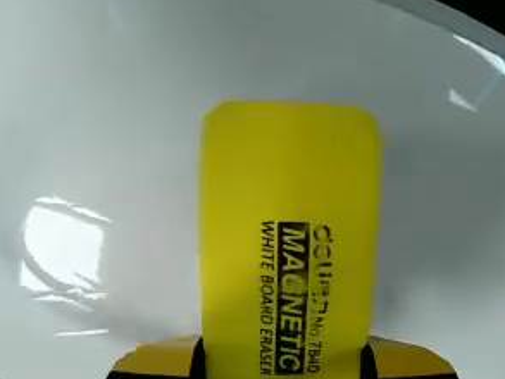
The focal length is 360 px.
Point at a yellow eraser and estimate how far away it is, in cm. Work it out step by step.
Location: (292, 171)
Endpoints: (202, 276), (373, 276)
Size in pixels = 373 - 202 = 171 px
Real size: about 4.3 cm
Depth = focal length * real size / size in pixels = 360 * 4.3 / 171 = 9.1 cm
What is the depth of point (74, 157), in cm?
15.7
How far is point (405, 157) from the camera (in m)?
0.173
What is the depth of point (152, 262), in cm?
16.1
